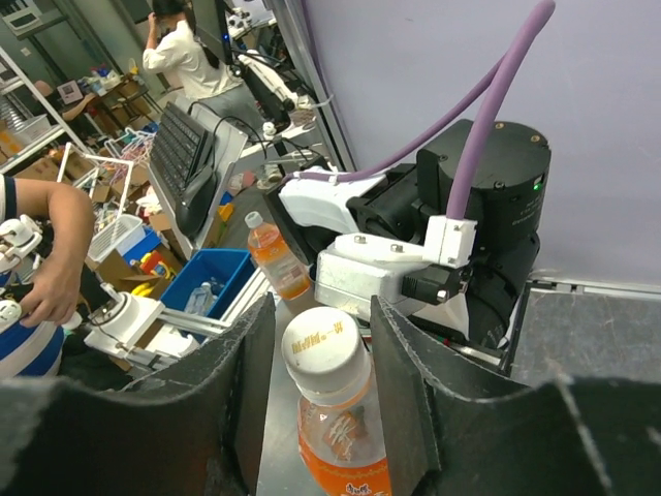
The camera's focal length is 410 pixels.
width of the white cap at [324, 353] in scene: 3 cm
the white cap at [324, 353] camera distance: 14 cm
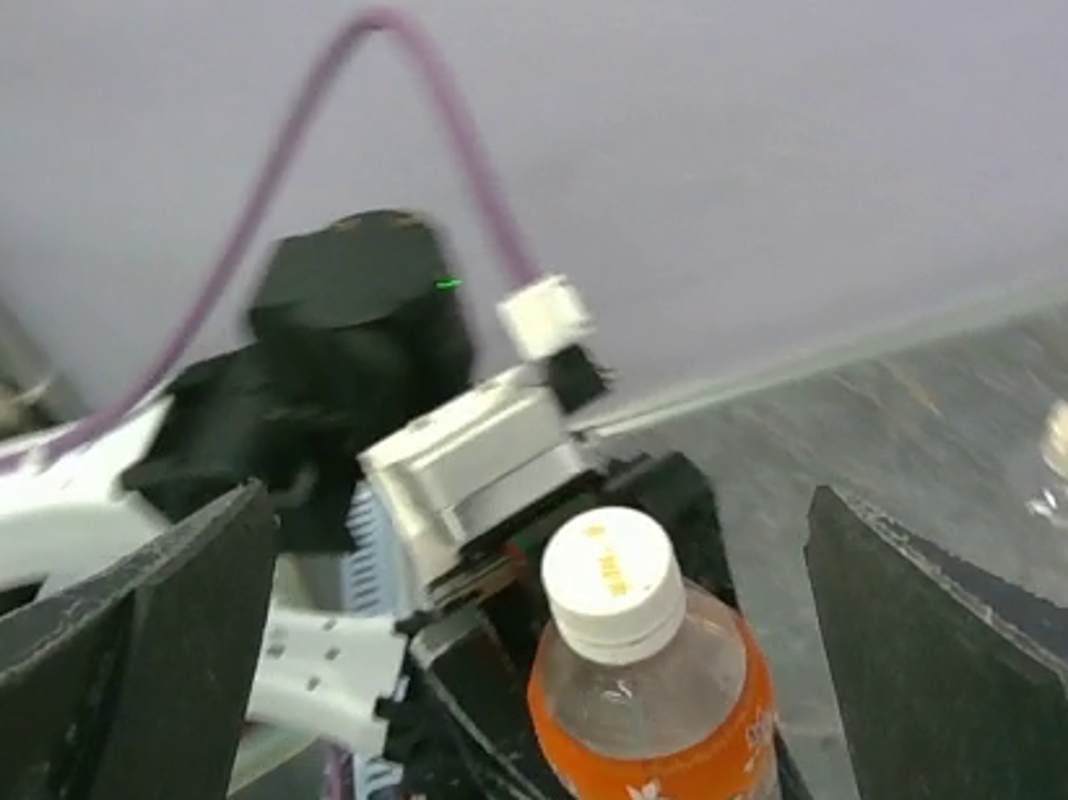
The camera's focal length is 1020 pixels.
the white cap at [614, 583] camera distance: 22 cm
